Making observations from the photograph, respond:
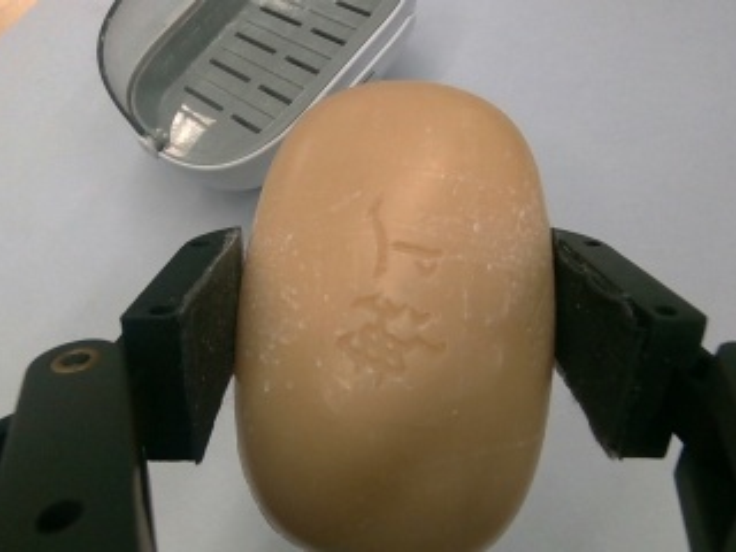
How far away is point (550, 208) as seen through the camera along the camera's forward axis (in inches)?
8.66

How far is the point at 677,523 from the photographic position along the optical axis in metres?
0.191

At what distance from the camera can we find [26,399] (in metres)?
0.063

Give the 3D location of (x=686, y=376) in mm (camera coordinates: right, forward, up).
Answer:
(47, 74, -15)

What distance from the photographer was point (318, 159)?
9.4cm

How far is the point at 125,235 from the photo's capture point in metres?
0.222

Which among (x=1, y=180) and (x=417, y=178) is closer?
(x=417, y=178)

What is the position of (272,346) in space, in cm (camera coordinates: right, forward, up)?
(-1.6, 8.5, -1.2)

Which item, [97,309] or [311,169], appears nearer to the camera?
[311,169]

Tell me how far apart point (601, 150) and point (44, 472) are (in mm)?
235

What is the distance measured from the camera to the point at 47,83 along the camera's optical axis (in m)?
0.241

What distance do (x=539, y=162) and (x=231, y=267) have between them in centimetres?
17.3

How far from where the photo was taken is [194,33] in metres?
0.207

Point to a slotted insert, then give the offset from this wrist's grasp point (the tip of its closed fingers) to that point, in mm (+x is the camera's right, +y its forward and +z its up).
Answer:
(251, 58), offset (-50, 95, 84)

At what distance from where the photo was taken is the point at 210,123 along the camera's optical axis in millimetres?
191

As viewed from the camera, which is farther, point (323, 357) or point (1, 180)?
point (1, 180)

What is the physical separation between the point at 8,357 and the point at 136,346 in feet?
0.604

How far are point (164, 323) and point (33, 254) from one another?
19.2 cm
